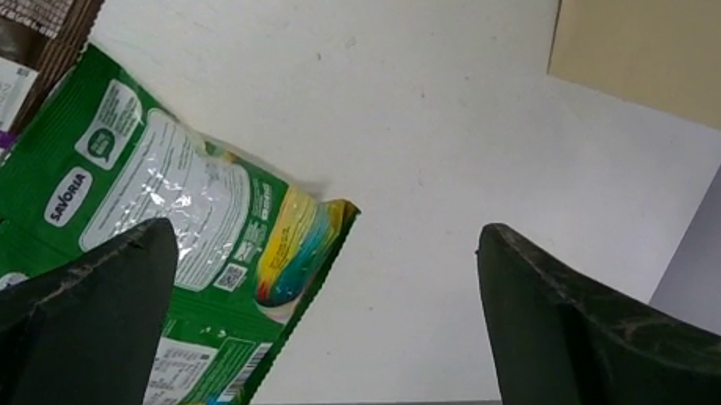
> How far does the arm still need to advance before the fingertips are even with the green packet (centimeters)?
approx. 5.4cm
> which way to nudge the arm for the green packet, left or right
left
